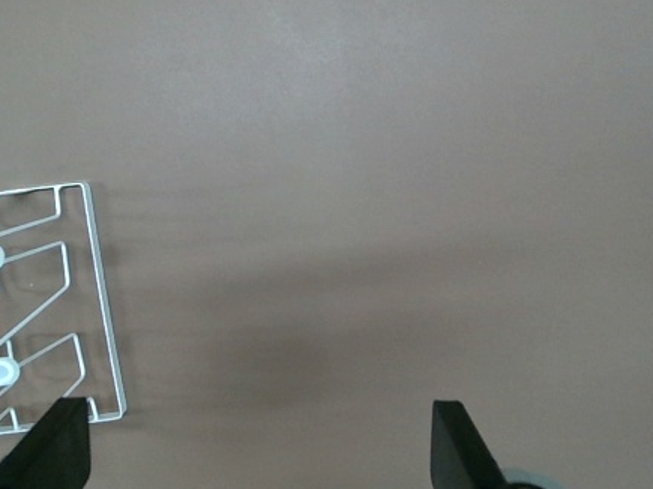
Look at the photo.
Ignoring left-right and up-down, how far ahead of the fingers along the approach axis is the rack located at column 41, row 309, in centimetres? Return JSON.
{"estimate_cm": 37}
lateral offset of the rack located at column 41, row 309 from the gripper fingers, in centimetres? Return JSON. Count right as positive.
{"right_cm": -23}
